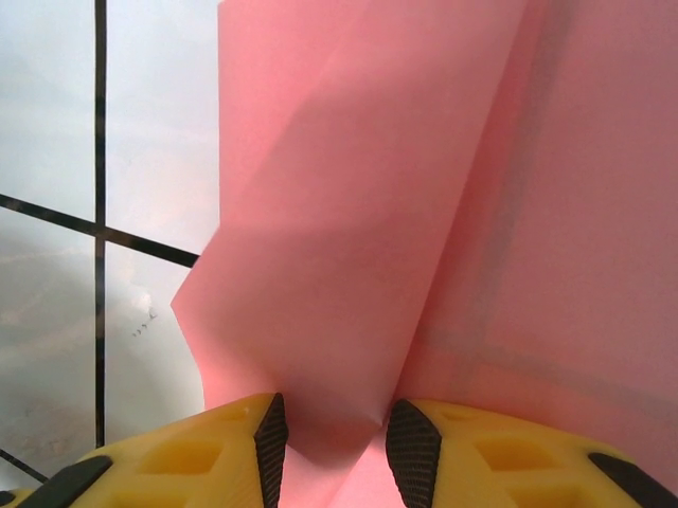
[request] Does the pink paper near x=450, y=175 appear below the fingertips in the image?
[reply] no
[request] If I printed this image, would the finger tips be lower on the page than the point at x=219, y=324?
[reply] yes
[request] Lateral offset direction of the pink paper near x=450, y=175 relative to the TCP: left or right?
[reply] right
